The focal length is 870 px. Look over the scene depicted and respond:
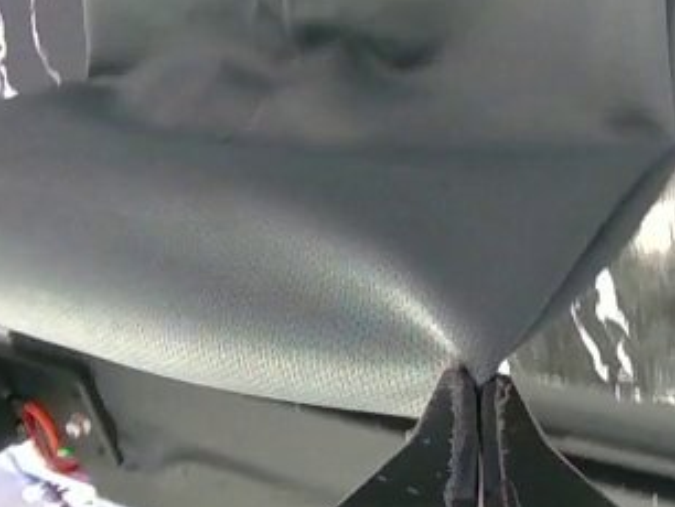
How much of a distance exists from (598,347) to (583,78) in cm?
10.1

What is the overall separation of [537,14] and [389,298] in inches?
4.02

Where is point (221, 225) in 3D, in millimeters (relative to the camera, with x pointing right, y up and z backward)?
(-25, 6, -200)

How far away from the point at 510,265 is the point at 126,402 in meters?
0.376

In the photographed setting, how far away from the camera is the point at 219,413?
44.3cm

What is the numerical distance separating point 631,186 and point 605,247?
0.073 feet

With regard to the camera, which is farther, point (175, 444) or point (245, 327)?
point (175, 444)

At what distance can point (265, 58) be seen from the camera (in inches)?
11.03

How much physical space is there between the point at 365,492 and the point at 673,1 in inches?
6.40

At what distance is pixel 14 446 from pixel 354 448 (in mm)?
276

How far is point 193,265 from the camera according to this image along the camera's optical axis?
0.194m

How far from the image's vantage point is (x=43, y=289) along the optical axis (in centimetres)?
21.2

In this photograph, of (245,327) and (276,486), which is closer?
(245,327)

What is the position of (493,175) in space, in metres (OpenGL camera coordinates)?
(0.036, 0.018, -0.195)

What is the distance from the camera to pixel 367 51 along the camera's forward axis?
0.842 feet

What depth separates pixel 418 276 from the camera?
0.160 metres

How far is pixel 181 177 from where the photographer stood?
0.228m

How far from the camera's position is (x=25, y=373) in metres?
0.539

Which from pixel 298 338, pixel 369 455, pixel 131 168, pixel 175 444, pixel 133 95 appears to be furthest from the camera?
pixel 175 444

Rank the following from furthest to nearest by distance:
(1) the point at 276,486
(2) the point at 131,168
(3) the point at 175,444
(3) the point at 175,444 > (1) the point at 276,486 > (2) the point at 131,168

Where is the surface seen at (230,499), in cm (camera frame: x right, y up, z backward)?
(-5.6, -13.2, -47.5)

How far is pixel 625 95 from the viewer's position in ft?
0.697

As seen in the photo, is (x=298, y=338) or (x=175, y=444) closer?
(x=298, y=338)
